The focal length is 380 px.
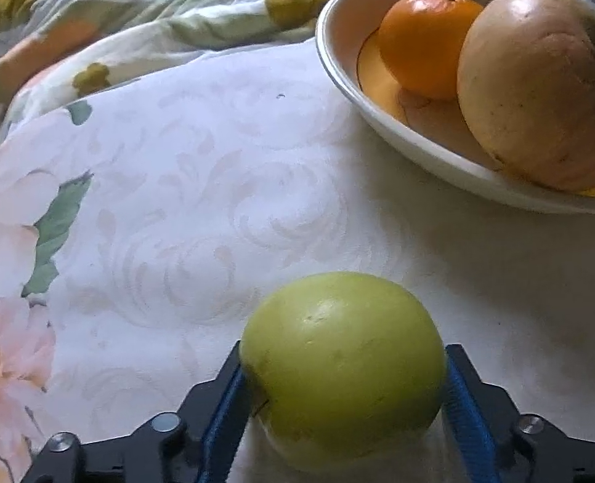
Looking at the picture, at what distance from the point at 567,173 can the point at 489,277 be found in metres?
0.052

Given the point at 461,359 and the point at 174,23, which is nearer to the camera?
the point at 461,359

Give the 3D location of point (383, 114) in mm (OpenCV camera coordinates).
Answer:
(29, -45, 126)

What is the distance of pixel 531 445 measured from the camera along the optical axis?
59 millimetres

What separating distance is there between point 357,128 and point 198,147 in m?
0.076

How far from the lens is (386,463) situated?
0.340 ft

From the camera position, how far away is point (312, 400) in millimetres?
79

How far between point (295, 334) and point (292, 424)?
0.022 metres

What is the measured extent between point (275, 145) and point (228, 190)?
0.101ft

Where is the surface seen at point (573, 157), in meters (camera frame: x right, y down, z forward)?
(0.077, -0.025, 0.085)

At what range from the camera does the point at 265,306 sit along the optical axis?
9.8 cm

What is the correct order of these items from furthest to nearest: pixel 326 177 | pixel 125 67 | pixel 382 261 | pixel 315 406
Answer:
pixel 125 67, pixel 326 177, pixel 382 261, pixel 315 406

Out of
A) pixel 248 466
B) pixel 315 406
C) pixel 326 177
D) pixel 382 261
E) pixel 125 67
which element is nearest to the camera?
pixel 315 406

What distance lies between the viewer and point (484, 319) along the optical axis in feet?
0.399

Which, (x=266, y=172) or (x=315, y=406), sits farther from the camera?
(x=266, y=172)

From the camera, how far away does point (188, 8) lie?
1.910 feet

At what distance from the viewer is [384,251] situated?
0.455 feet

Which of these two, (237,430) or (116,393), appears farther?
(116,393)

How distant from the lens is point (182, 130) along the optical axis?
184mm

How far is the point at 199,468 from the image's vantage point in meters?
0.067

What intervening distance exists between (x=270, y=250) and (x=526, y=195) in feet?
0.308

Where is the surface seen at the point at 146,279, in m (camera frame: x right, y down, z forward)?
(-0.061, 0.015, 0.145)

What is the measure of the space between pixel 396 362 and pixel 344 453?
2.6 centimetres
